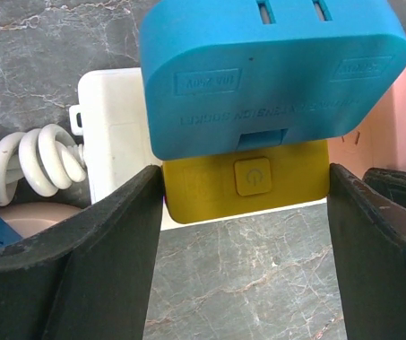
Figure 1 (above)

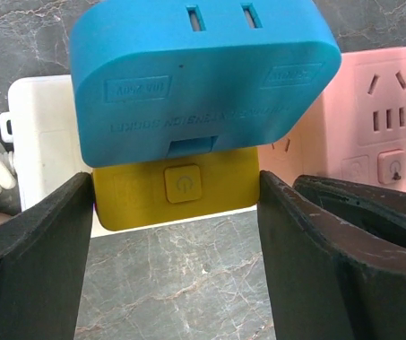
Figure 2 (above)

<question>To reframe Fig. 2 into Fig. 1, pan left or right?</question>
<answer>left</answer>
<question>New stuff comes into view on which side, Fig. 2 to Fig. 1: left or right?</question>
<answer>left</answer>
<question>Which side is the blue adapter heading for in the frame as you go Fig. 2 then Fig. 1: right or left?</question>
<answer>right</answer>
